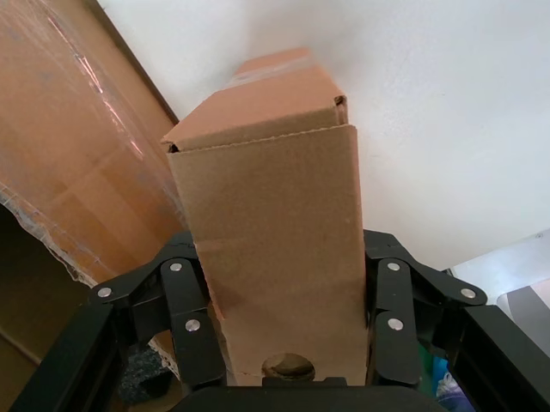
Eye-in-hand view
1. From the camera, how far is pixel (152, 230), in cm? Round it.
23 cm
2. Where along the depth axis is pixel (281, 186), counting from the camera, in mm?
106 mm
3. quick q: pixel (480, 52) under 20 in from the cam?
Yes
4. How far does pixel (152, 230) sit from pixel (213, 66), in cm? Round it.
16 cm
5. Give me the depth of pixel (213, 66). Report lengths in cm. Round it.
31 cm
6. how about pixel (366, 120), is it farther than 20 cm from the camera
Yes
